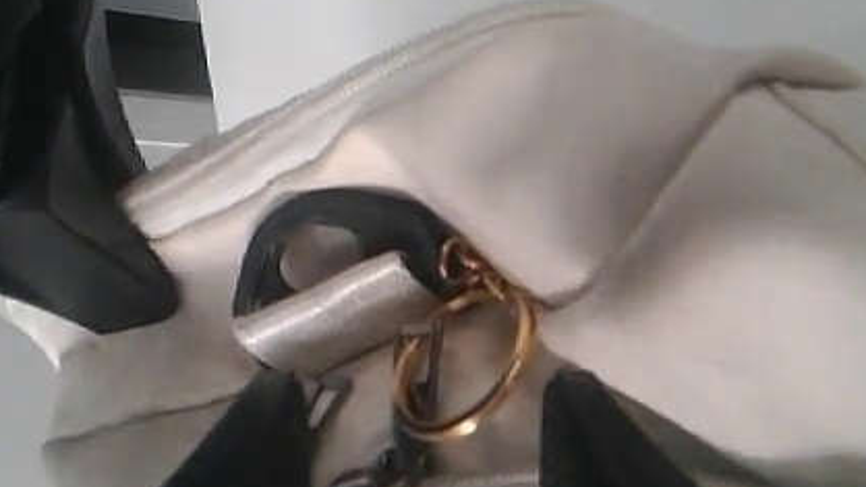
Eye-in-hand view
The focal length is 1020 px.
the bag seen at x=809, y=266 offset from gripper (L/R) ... right: 4.3 centimetres
